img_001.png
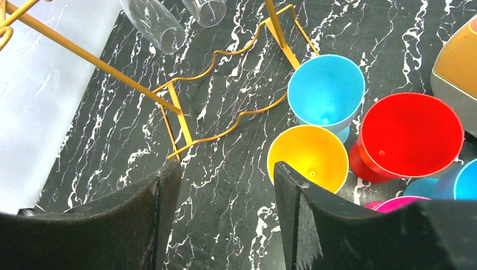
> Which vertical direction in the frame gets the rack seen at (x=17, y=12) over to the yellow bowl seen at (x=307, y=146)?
down
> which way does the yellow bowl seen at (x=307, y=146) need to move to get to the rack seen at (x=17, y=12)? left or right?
left
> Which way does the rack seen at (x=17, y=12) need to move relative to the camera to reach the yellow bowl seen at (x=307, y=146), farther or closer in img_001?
farther
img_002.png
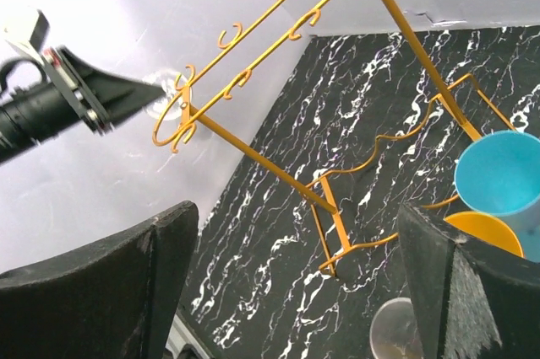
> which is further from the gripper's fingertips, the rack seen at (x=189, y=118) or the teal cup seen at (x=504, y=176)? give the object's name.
teal cup
